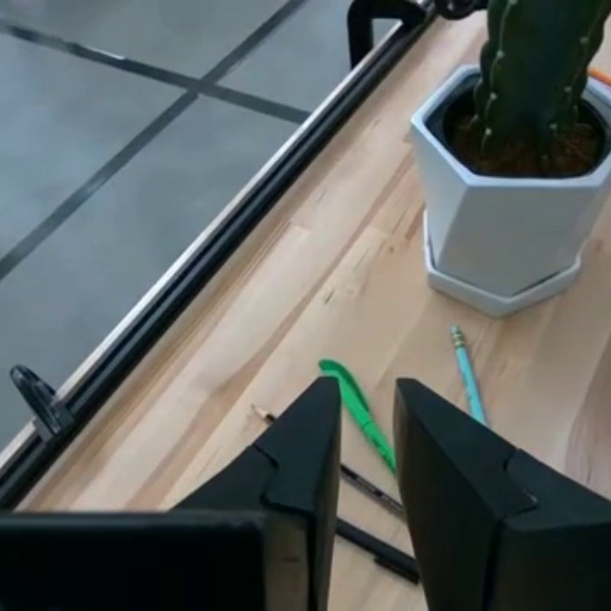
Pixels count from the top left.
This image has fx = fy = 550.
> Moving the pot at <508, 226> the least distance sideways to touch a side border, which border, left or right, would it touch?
right
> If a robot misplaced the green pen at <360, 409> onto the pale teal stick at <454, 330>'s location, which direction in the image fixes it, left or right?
left
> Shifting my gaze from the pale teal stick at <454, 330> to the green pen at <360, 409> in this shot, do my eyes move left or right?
left
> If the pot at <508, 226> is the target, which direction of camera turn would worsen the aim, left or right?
left
